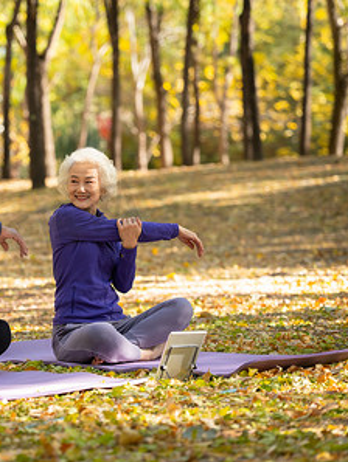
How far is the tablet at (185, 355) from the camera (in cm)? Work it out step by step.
Endpoints: (189, 330), (173, 379)
Real size ≈ 28.6 cm
Size in the image = √((189 − 173)² + (379 − 330)²) = 52 px
Focal length ≈ 1700 px
Depth = focal length × real size ÷ size in the image = 1700 × 28.6 ÷ 52 = 935.0 cm
